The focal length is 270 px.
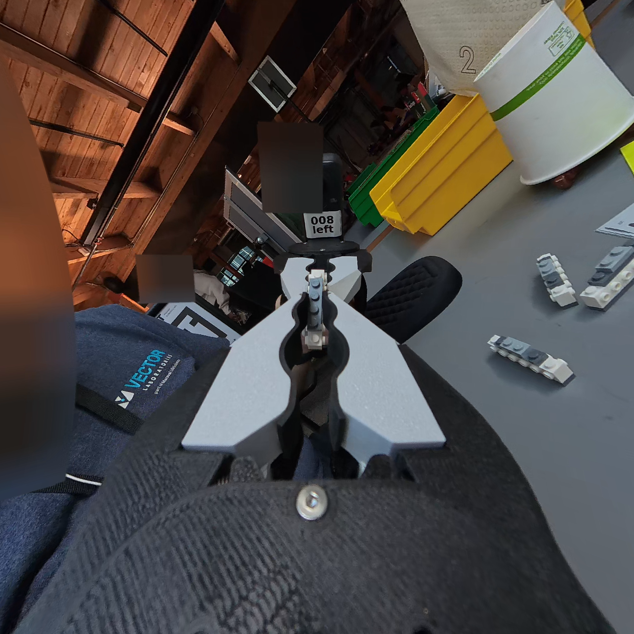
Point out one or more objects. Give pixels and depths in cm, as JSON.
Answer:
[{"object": "brick strip", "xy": [315, 308], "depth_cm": 13.7}, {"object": "cup", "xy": [562, 113], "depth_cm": 21.9}]

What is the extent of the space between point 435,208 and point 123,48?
4.162m

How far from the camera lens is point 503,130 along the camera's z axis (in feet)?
0.838

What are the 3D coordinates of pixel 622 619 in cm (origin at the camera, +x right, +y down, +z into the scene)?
(10.2, 10.0, 8.8)

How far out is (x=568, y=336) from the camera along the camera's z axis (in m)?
0.161

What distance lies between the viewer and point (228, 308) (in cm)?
223.0

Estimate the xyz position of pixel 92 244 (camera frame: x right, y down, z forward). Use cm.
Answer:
(-336.4, -109.0, 398.3)

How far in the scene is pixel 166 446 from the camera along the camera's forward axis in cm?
6.4

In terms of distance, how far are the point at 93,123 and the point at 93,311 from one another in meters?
4.181

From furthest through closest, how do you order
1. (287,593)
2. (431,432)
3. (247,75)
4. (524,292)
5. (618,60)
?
(247,75) > (618,60) > (524,292) > (431,432) > (287,593)

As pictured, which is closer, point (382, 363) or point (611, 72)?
point (382, 363)

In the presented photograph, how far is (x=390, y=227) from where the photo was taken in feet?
2.114

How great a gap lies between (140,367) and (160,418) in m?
0.302

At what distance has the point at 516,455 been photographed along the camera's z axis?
0.142 metres

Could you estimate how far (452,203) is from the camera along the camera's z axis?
395 millimetres

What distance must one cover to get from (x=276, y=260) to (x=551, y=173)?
10.50 inches

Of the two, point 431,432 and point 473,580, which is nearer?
point 473,580

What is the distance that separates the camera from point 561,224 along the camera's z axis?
22.5 cm
